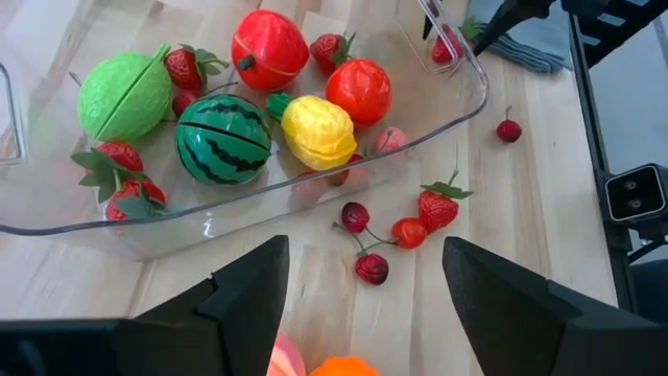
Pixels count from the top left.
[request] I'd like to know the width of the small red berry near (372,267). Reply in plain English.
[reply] Around 2.3 cm, I'd say.
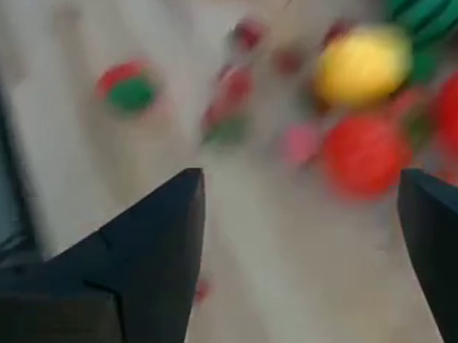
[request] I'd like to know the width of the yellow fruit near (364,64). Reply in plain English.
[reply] Around 6.2 cm, I'd say.
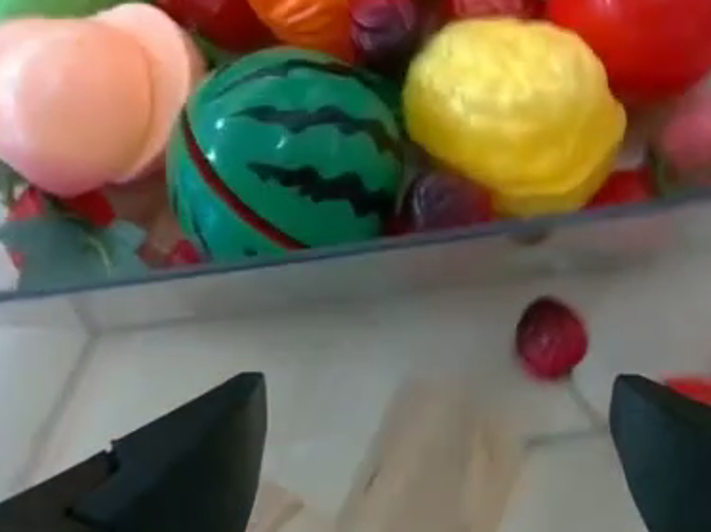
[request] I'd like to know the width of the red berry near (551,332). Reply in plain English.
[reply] Around 2.0 cm, I'd say.
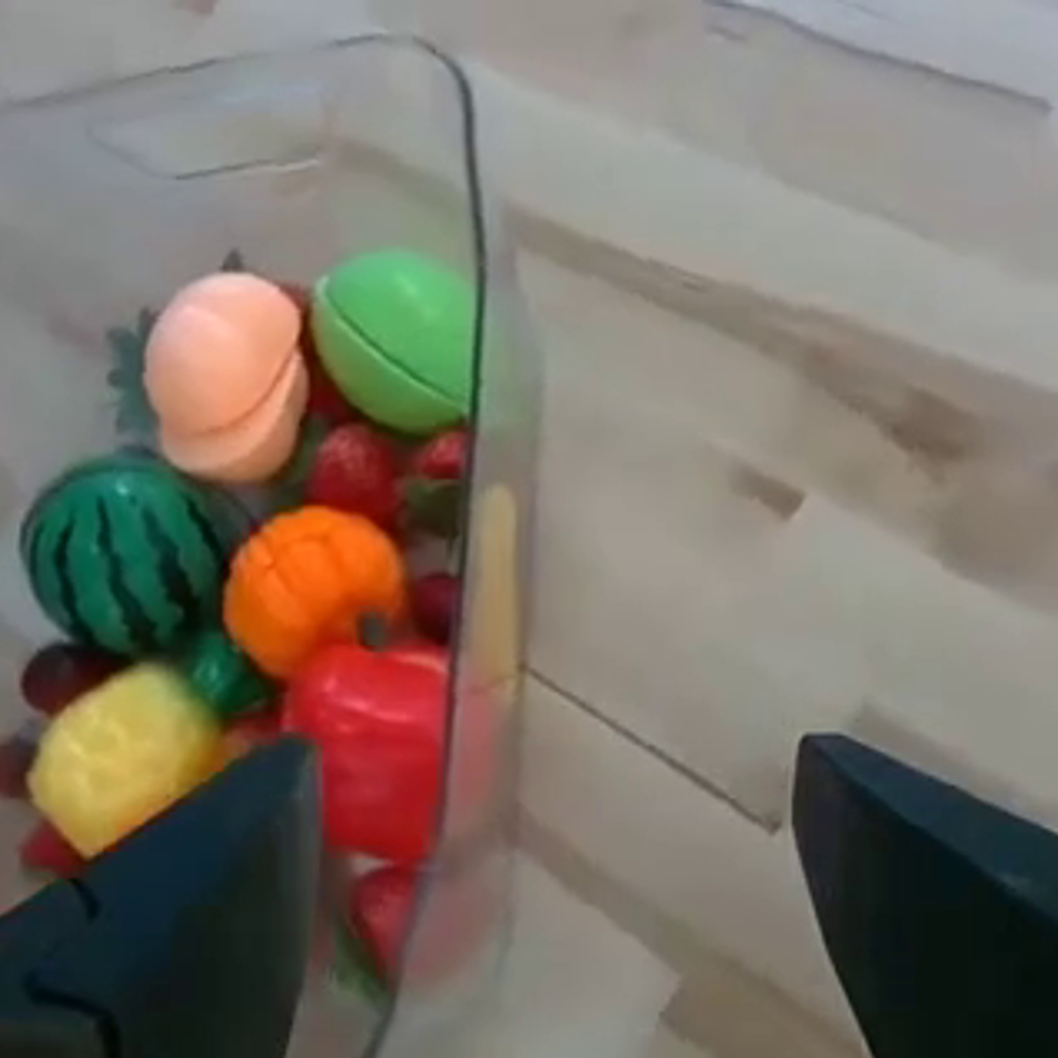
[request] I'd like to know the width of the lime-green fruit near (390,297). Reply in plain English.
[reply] Around 4.9 cm, I'd say.
